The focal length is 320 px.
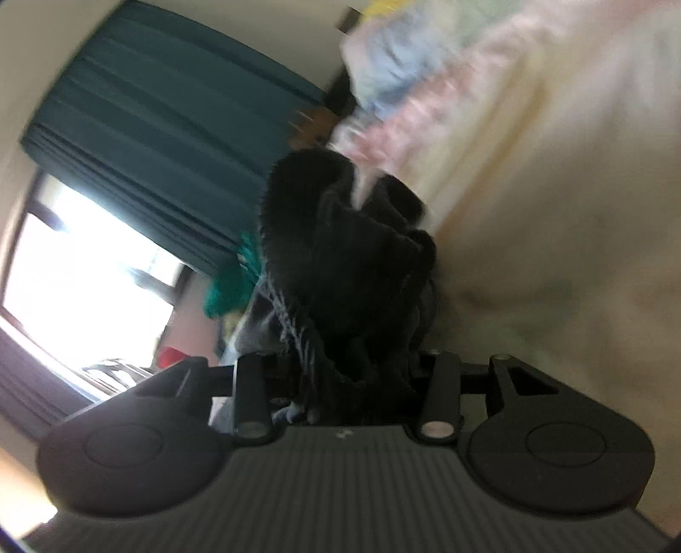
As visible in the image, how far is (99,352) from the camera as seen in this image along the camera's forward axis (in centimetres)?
161.8

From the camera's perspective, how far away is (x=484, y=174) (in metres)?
0.23

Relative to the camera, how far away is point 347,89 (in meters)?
1.37

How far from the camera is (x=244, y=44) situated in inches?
58.33

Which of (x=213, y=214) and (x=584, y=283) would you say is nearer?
(x=584, y=283)

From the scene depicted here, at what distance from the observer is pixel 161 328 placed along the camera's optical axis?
1771mm

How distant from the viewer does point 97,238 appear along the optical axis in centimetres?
156.5

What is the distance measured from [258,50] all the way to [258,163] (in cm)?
72.2

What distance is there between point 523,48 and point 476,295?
27.2 centimetres

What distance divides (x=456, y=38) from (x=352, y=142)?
31.2 centimetres

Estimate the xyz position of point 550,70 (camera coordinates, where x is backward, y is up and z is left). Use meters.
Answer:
(-0.186, 0.162, -0.169)

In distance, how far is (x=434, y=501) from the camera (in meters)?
0.04

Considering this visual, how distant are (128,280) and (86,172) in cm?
73.6

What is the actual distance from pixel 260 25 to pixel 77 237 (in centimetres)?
171.2

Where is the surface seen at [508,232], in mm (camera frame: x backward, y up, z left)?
(-184, 22, -103)

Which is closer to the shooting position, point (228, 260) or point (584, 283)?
point (584, 283)

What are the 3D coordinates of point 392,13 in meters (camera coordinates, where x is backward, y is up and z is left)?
(-0.555, 0.581, -0.103)

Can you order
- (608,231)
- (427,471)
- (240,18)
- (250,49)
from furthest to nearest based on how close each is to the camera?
(250,49)
(240,18)
(608,231)
(427,471)

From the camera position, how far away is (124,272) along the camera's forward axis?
164.9cm

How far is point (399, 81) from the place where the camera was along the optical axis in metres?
0.58

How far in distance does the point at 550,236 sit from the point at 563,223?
0.036 ft

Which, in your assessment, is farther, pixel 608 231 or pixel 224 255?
pixel 224 255

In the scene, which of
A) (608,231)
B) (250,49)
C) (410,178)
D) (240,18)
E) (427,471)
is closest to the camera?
(427,471)
